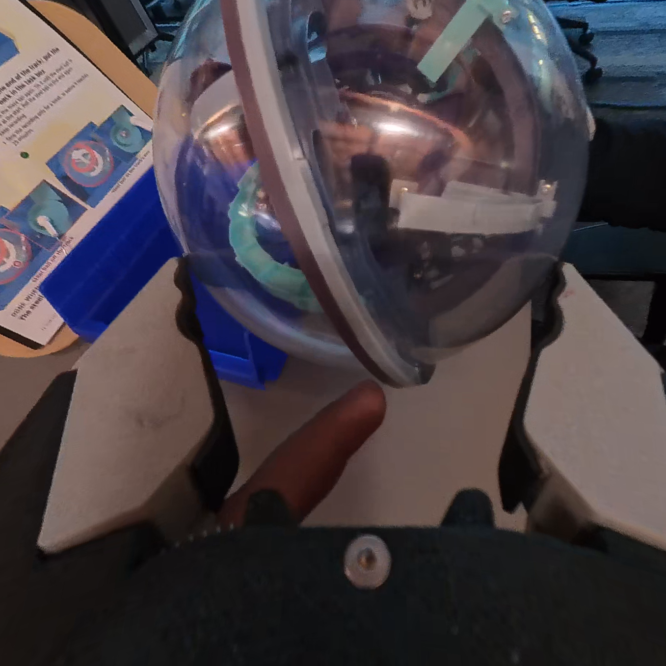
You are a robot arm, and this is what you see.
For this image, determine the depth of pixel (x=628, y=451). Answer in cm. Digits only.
6.5
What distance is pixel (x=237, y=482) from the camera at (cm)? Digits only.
35.4
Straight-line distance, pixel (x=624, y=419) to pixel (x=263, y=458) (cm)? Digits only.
32.2
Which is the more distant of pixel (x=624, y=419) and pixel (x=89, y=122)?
pixel (x=89, y=122)
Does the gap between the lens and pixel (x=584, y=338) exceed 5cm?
yes
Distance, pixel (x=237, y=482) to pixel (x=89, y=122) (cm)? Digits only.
40.8
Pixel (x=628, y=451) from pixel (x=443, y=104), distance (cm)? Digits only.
8.5
